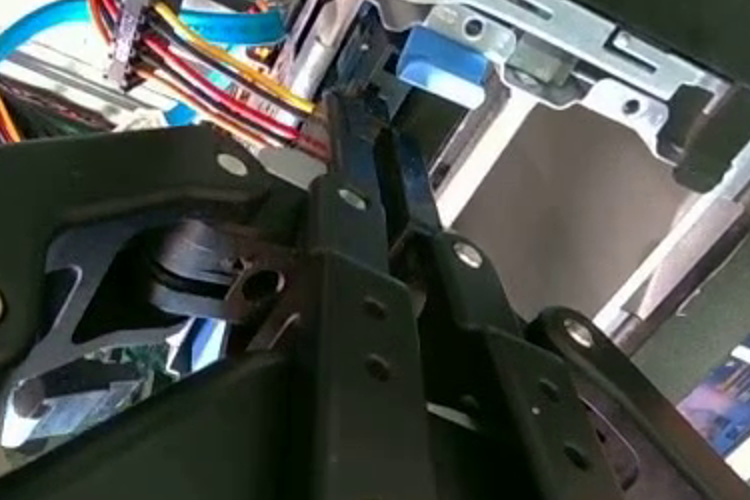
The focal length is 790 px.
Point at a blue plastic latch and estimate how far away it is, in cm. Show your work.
Pixel: (435, 65)
Opposite edges: (404, 51), (482, 83)
Span in pixels = sqrt((482 - 404)**2 + (83 - 51)**2) = 84 px
Physical span ~ 1.5 cm
Distance from the camera = focal length * physical span / span in pixels = 790 * 1.5 / 84 = 14.1 cm
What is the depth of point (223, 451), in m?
0.07
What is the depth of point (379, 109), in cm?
15.6
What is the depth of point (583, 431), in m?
0.09
